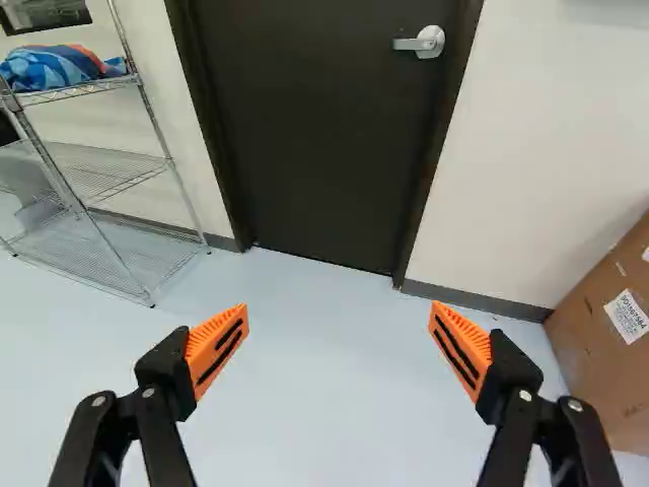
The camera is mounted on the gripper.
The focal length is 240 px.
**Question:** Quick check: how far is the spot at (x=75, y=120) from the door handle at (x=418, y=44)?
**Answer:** 1665 mm

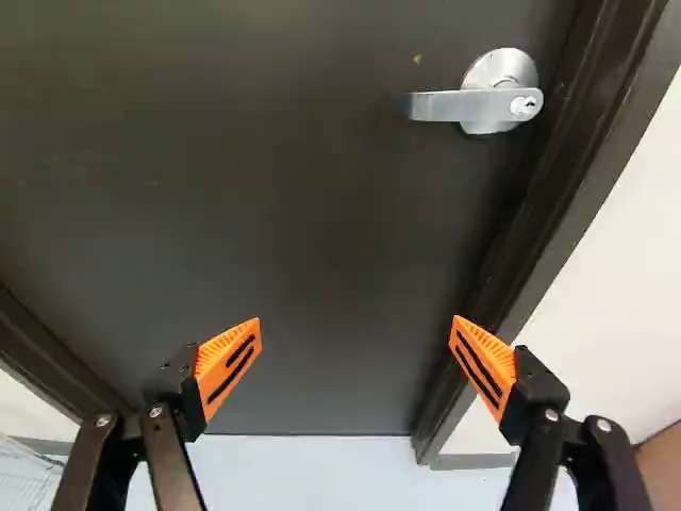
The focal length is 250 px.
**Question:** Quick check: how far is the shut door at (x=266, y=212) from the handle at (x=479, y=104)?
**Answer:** 295 mm

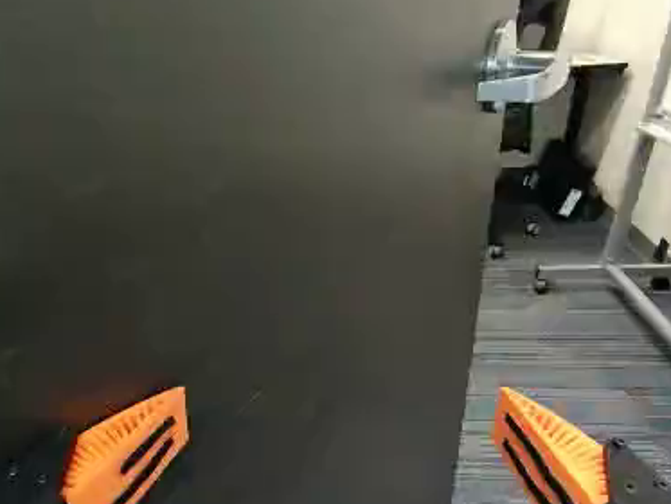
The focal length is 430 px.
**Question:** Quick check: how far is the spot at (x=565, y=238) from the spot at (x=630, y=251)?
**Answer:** 297 mm

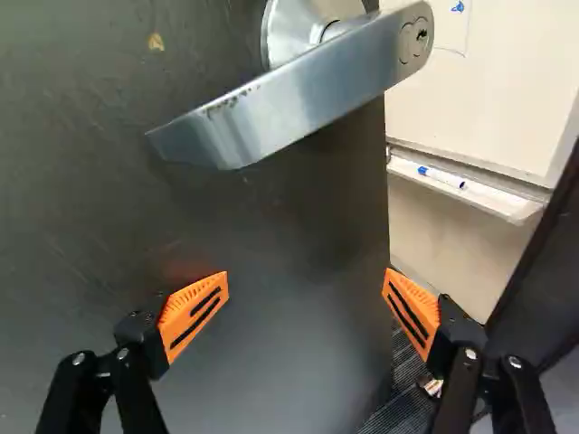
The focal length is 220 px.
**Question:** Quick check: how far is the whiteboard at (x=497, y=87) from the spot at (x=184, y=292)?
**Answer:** 606 mm

